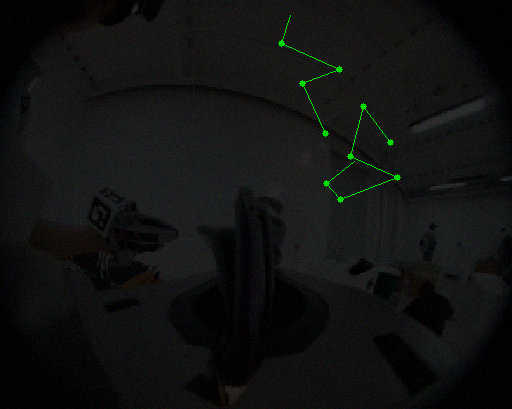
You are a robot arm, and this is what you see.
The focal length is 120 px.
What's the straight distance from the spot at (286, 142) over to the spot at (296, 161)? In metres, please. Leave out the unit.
0.26
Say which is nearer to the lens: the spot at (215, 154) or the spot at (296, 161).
spot at (215, 154)
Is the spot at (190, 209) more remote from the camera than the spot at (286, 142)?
no
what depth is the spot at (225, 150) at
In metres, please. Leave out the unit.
1.09
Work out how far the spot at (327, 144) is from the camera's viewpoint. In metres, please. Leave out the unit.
1.53
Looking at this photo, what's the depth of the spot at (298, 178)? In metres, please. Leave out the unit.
1.30
